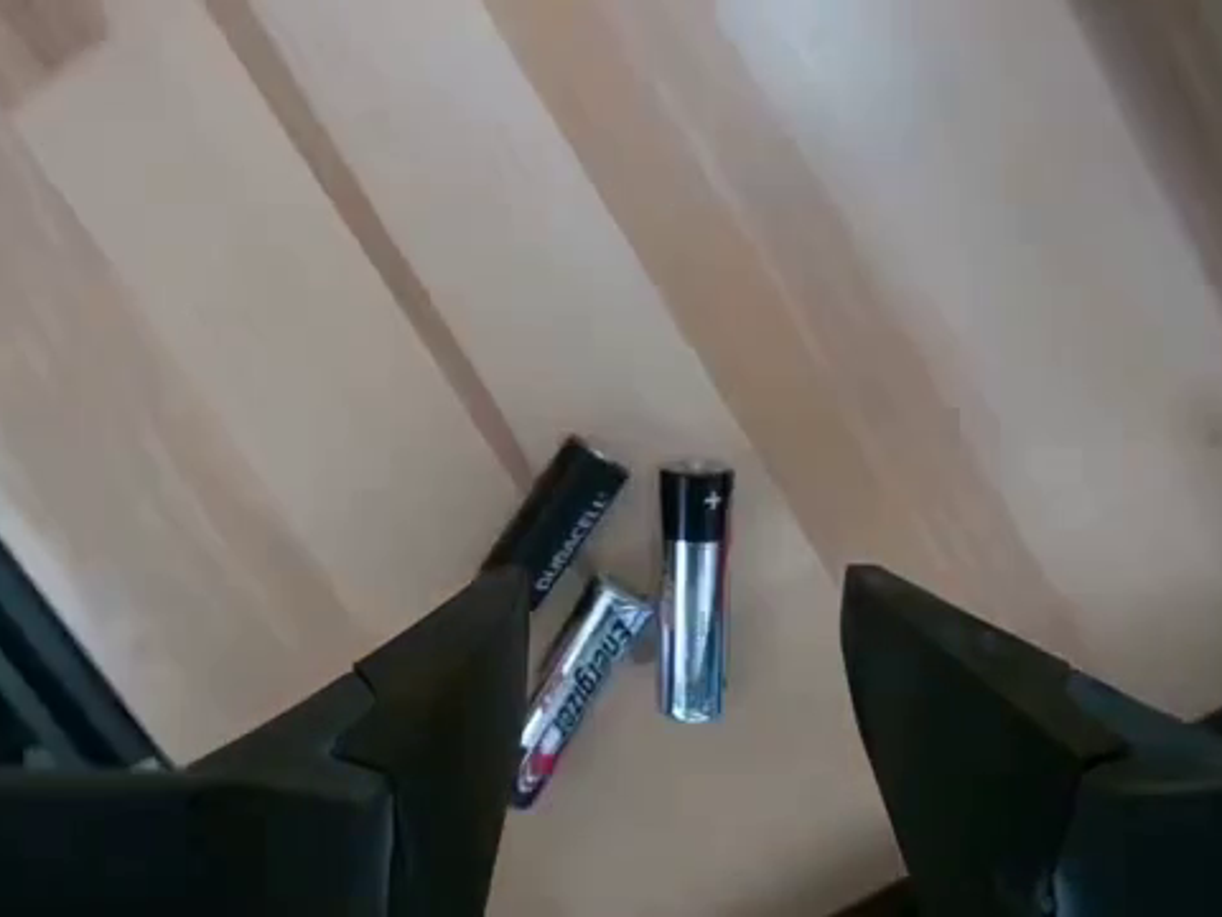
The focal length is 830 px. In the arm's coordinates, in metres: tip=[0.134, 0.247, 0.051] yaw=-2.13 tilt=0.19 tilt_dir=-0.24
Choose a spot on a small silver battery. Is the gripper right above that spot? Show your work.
Small silver battery: at (698, 482)
Going straight down, the gripper lands at: (678, 518)
Gap right in the image ≈ 0.003 m
Gap up in the image ≈ 0.007 m
Image right, in the arm's axes = (cos(yaw), sin(yaw)) = (cos(-2.13), sin(-2.13)) = (-0.531, -0.848)
Image up, in the arm's axes = (-sin(yaw), cos(yaw)) = (0.848, -0.531)
Move = gap right × image right + gap up × image up = 0.003 × (-0.531, -0.848) + 0.007 × (0.848, -0.531) = (0.004, -0.006) m
Goal = tip + move = (0.134, 0.247) + (0.004, -0.006) = (0.138, 0.241) m
Distance to move = √(0.004² + (-0.006)²) = 0.007 m
Lined up (within 0.02 m)? 0.007 < 0.02, so yes
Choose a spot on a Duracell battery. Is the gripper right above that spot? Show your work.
Duracell battery: at (579, 482)
Going straight down, the gripper lands at: (678, 518)
Gap right in the image ≈ -0.019 m
Gap up in the image ≈ 0.006 m
Image right, in the arm's axes = (cos(yaw), sin(yaw)) = (cos(-2.13), sin(-2.13)) = (-0.531, -0.848)
Image up, in the arm's axes = (-sin(yaw), cos(yaw)) = (0.848, -0.531)
Move = gap right × image right + gap up × image up = -0.019 × (-0.531, -0.848) + 0.006 × (0.848, -0.531) = (0.015, 0.013) m
Goal = tip + move = (0.134, 0.247) + (0.015, 0.013) = (0.149, 0.260) m
Distance to move = √(0.015² + 0.013²) = 0.01985 m
Lined up (within 0.02 m)? 0.01985 < 0.02, so yes
